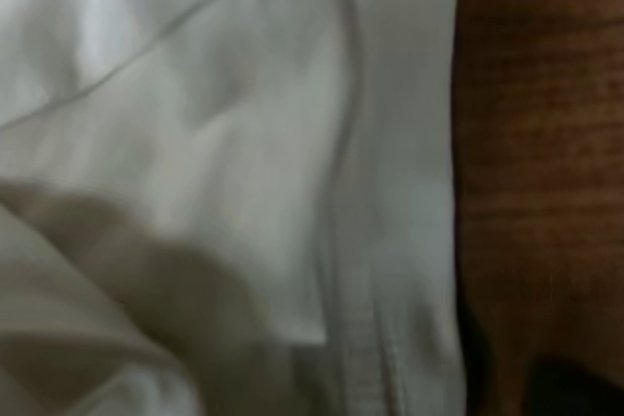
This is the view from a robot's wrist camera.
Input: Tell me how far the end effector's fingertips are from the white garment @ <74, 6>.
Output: 0.064 m.
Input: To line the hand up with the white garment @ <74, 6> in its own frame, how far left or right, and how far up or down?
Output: 0.027 m to the left; 0.051 m up.
